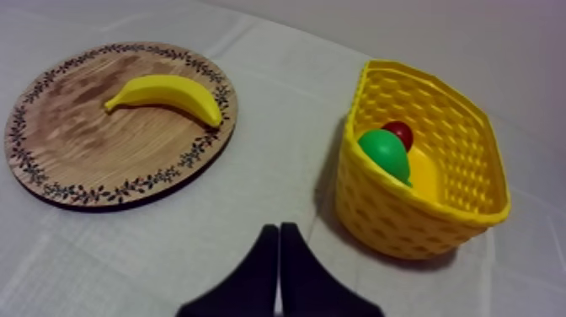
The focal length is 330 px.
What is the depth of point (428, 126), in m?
0.408
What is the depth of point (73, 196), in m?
0.257
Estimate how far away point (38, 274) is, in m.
0.205
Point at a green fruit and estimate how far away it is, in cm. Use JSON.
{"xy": [385, 152], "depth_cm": 33.5}
